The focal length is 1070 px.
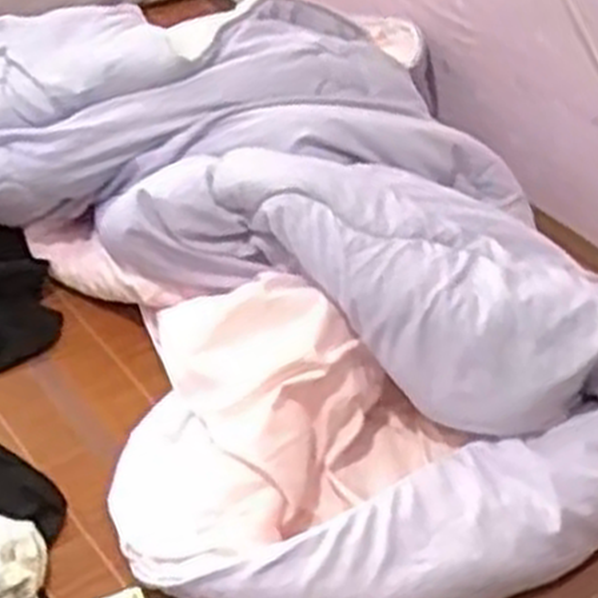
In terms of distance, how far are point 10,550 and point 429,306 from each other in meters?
0.49

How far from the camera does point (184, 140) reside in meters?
1.33

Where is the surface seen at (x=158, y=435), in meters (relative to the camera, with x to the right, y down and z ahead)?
(-0.154, 0.151, 1.186)

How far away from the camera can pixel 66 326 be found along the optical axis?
4.607 ft

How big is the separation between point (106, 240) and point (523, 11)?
0.70 m

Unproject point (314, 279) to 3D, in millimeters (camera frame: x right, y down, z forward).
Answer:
(18, -21, 1171)

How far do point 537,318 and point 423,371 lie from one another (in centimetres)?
13.2

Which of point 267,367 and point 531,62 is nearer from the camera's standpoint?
point 267,367

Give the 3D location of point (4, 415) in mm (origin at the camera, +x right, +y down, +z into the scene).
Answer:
(-373, 149, 1383)

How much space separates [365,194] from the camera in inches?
48.01

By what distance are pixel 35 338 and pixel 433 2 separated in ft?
2.56

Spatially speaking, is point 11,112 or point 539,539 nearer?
point 539,539

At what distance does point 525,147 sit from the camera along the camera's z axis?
1620 mm

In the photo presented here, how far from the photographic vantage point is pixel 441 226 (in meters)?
1.20

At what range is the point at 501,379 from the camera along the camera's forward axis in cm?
109.4

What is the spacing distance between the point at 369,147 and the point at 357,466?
40.2cm

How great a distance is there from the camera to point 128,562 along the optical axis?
1108 millimetres

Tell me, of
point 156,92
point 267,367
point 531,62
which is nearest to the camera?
point 267,367

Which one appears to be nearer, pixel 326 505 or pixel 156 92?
pixel 326 505

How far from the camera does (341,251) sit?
1.14 meters

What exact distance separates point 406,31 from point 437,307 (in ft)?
2.31

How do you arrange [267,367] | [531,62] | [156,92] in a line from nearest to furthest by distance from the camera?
[267,367] → [156,92] → [531,62]

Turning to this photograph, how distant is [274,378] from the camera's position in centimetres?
112.0
